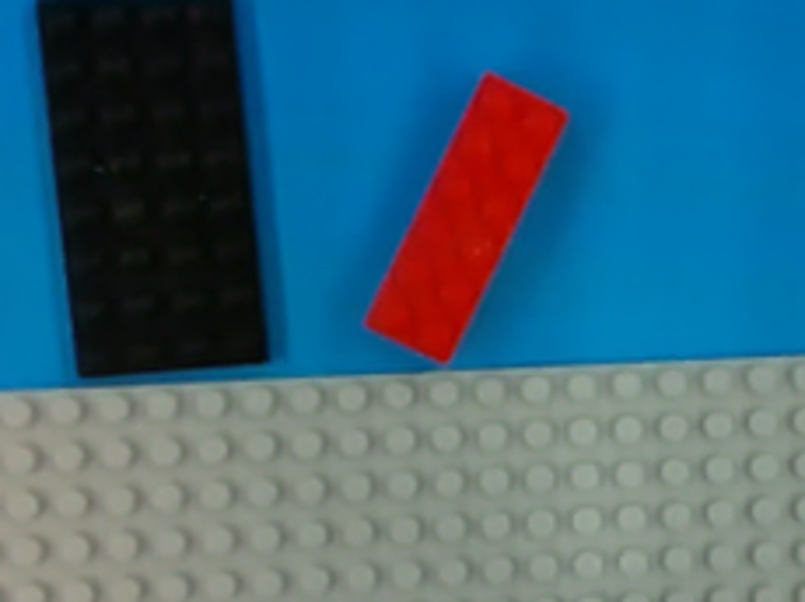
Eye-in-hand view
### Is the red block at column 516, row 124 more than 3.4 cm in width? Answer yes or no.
No.

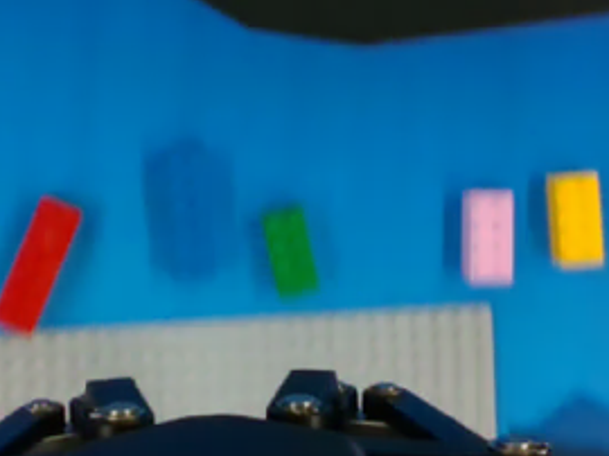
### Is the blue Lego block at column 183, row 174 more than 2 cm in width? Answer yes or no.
Yes.

